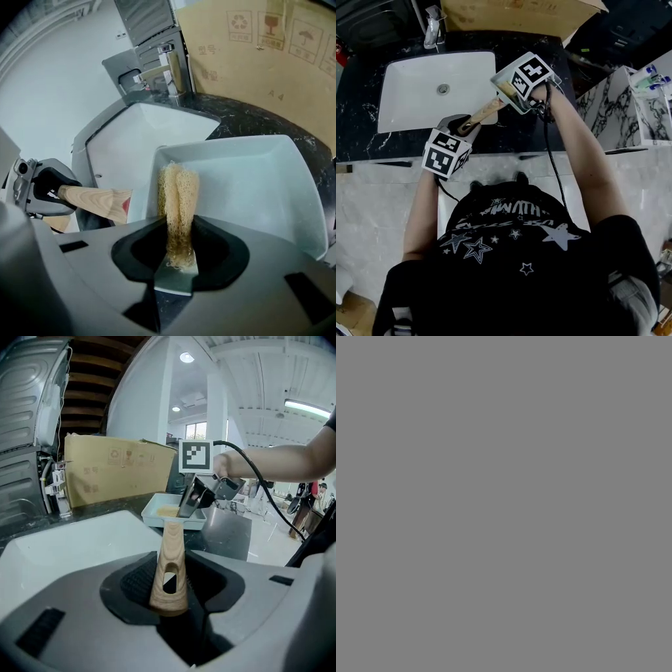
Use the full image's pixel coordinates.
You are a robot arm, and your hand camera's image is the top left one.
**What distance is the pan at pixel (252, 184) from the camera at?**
It's 10 cm away.

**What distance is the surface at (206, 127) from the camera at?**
It's 23 cm away.

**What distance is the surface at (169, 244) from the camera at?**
It's 9 cm away.

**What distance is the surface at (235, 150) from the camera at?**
It's 12 cm away.

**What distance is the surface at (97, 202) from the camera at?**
It's 11 cm away.

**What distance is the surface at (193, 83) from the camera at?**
It's 29 cm away.

